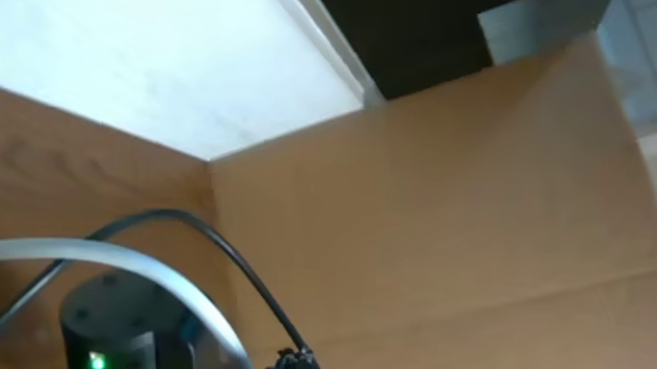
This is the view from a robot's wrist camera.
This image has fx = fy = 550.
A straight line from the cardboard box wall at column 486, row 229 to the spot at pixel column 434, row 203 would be 99 mm long.
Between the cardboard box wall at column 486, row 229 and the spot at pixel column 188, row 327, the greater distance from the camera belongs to the cardboard box wall at column 486, row 229.
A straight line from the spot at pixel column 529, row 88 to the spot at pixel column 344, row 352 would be 576 mm long.
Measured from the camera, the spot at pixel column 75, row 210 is 714 mm away.
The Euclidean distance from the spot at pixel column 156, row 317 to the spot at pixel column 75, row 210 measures 541 mm.
